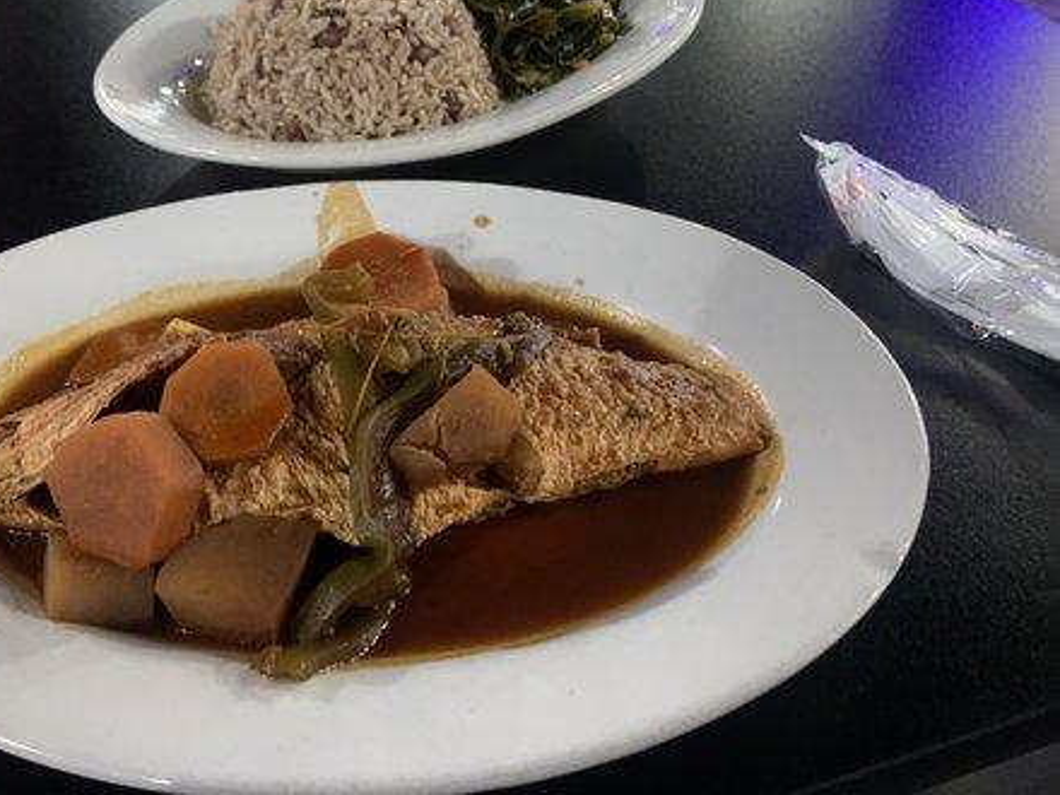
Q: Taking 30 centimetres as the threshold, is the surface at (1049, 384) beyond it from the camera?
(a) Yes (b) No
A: a
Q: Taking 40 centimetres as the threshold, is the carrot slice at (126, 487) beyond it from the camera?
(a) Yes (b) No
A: a
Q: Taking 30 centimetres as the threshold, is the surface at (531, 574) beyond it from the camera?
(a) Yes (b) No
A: a
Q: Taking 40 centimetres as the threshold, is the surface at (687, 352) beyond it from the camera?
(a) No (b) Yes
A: b
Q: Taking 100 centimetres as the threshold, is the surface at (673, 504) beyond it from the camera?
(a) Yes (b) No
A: b
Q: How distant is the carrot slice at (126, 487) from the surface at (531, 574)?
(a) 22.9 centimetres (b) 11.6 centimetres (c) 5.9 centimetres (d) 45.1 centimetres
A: b
